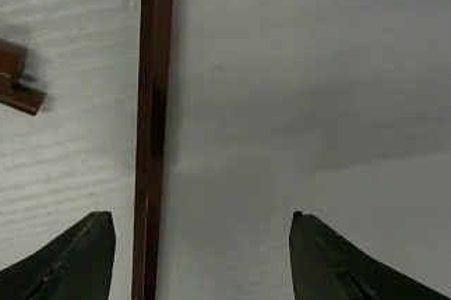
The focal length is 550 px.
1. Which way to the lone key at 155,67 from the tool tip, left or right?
Left
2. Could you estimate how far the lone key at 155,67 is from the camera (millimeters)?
145 mm
